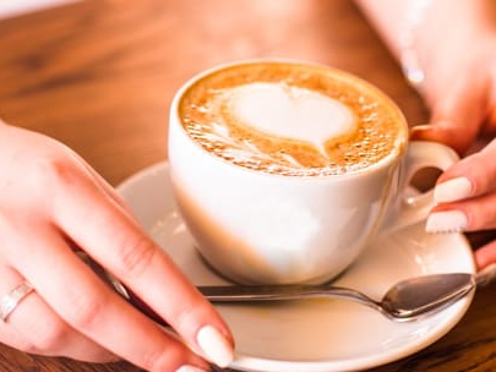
If I'm looking through this camera, how far away is the white ceramic coffee cup in inches?
Answer:
About 21.7 in.
Work out how much farther the surface at (451, 32) lies from the camera than the surface at (257, 279) does. I need it in inches.
Answer:
Roughly 5.1 in.
Give an estimate of the distance between the surface at (319, 209) and the surface at (257, 279). I need it in inches.
Answer:
That's roughly 2.0 in.
what depth is the white saucer at
I need it in inches.
Answer:
22.9 in or so.
How far off is the surface at (319, 209) from whoever took this picture in inches?
Answer:
21.9 in.
